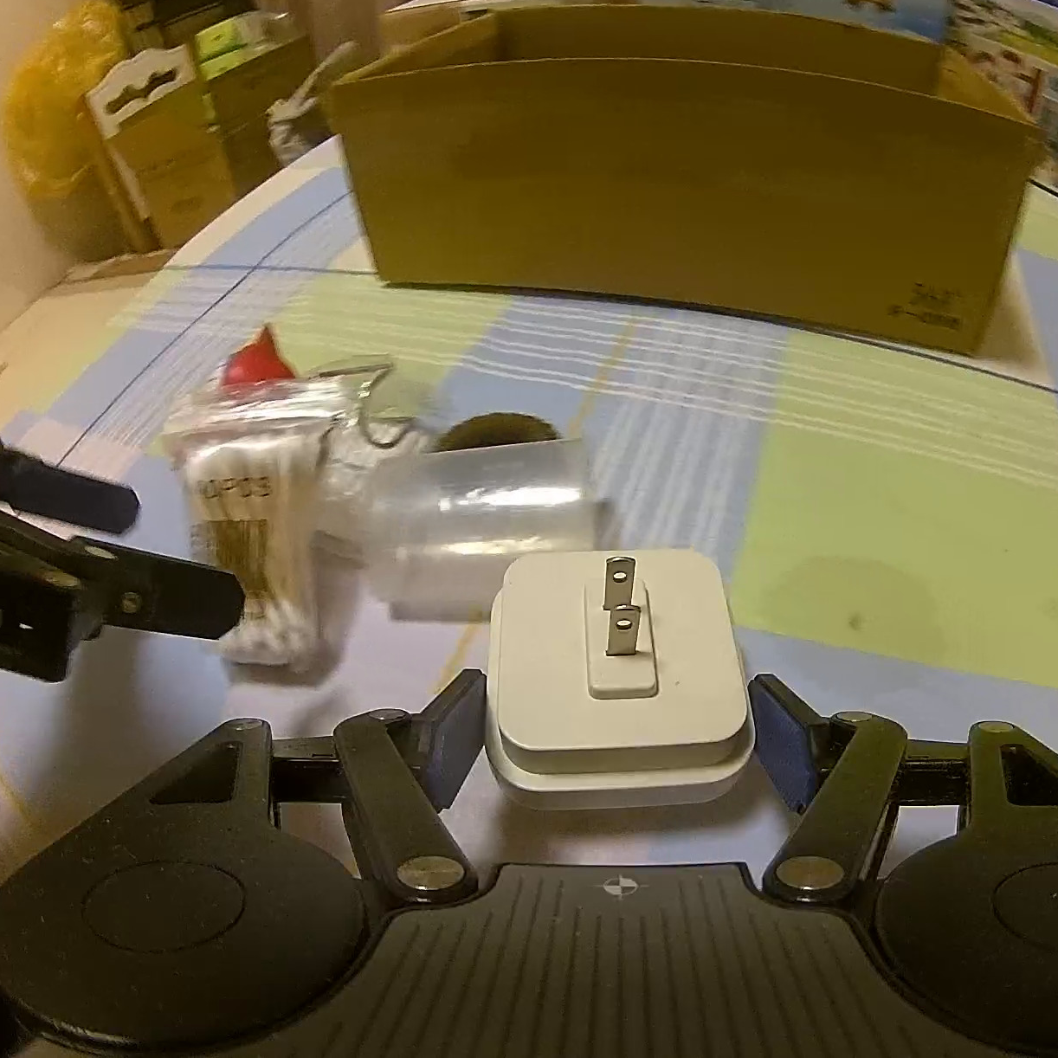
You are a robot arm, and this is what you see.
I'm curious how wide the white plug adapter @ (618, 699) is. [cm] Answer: It's about 5.0 centimetres across.
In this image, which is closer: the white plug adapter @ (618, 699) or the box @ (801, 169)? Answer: Pretty sure it's the white plug adapter.
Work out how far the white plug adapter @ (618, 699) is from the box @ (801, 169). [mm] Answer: They're about 229 millimetres apart.
